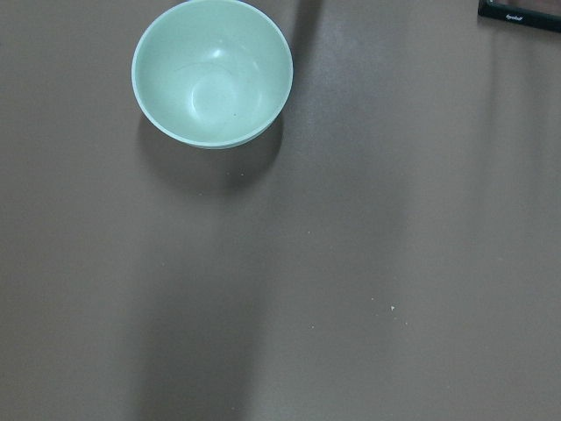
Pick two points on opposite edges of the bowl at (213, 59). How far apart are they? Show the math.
Real size ≈ 13.4 cm
Edge pixels: (131, 74), (292, 74)
Size in pixels = 292 - 131 = 161 px
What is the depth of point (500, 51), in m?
0.410
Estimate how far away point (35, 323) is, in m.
0.352
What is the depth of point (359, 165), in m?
0.385
